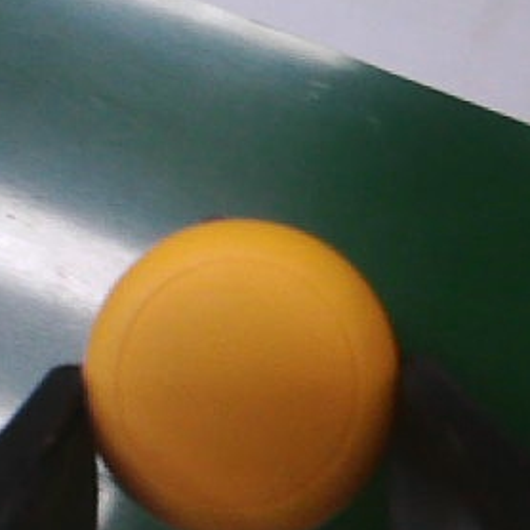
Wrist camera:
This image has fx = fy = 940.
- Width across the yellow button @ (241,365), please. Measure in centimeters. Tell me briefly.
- About 3.6 centimetres, judging by the image.
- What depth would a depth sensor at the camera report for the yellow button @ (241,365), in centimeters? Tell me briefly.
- About 10.6 centimetres from the camera.
